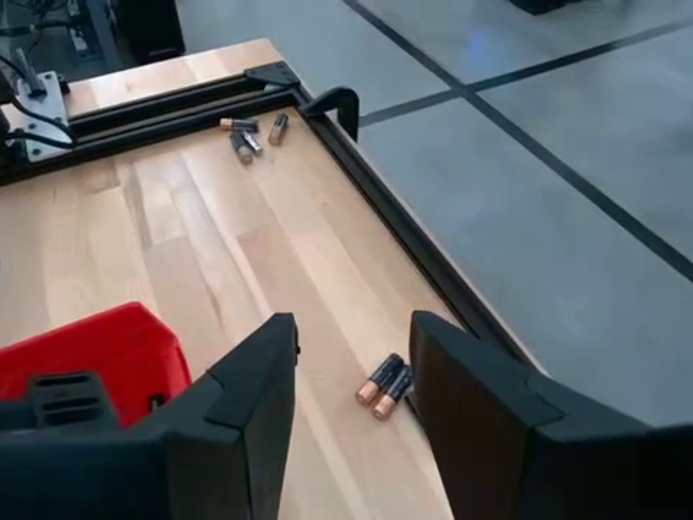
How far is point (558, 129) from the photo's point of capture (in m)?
2.044

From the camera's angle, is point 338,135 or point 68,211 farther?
point 338,135

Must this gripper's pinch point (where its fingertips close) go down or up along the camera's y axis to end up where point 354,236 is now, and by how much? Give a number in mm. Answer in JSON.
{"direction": "up", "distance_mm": 43}

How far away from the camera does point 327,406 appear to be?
372 millimetres

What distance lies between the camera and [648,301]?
4.926 ft

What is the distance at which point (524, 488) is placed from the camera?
6.3 centimetres

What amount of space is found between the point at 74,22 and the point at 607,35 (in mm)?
2651

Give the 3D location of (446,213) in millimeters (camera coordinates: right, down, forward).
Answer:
(352, -167, 1708)

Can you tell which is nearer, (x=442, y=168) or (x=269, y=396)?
(x=269, y=396)

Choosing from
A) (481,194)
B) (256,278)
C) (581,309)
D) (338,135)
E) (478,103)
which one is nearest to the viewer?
(256,278)

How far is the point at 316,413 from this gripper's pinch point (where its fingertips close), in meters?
0.278

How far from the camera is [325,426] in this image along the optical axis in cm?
36.2

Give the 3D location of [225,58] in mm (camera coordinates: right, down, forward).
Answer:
(-182, -303, 690)

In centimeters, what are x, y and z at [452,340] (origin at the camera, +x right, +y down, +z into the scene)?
(1.9, 1.5, 8.9)

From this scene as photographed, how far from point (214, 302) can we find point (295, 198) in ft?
0.507

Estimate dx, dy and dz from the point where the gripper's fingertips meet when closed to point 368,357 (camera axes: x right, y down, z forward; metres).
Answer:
(0.016, 0.064, 0.291)

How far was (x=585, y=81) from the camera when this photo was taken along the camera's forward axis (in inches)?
90.28

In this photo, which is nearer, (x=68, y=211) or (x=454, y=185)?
(x=68, y=211)

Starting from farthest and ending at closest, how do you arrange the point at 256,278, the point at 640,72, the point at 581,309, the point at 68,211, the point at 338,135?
1. the point at 640,72
2. the point at 581,309
3. the point at 338,135
4. the point at 68,211
5. the point at 256,278

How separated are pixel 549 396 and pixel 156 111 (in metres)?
0.630

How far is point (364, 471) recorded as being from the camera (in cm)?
34.3

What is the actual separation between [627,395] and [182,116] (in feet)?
4.306

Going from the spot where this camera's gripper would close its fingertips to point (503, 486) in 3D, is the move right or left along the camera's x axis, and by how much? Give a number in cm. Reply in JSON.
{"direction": "right", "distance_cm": 2.0}

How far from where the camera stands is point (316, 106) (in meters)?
0.581

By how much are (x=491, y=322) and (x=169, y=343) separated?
0.265m

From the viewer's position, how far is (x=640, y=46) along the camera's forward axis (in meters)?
2.520

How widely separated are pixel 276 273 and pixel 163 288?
10.8cm
